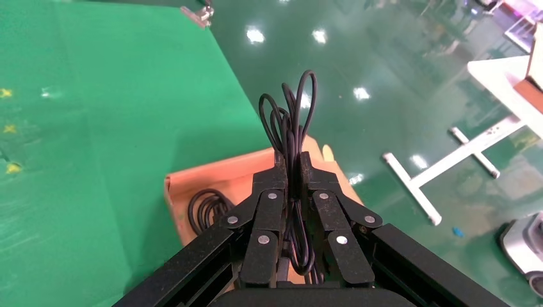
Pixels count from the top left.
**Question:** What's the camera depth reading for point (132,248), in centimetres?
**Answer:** Around 32.7 cm.

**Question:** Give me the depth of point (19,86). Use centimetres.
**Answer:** Roughly 39.3 cm from the viewpoint.

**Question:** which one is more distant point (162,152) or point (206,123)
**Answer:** Point (206,123) is further.

